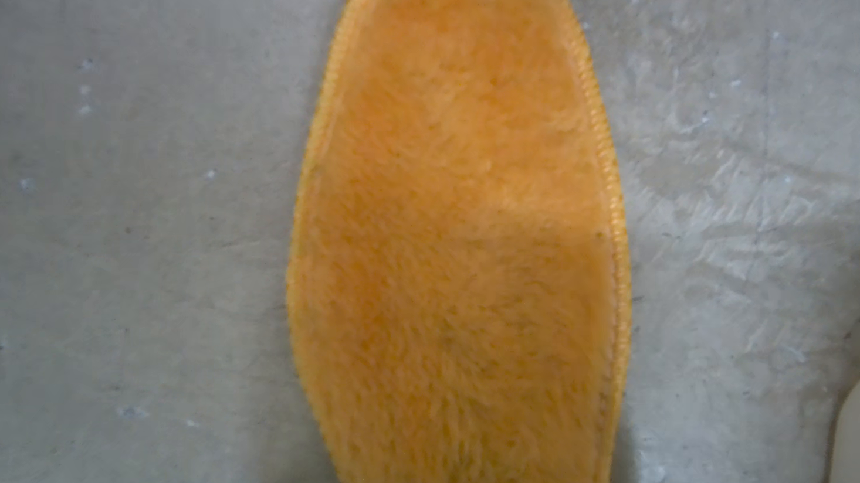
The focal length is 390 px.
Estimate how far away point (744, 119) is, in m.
0.10
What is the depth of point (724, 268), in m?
0.10
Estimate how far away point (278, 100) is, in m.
0.09
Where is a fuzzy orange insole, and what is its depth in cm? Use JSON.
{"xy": [459, 278], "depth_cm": 8.7}
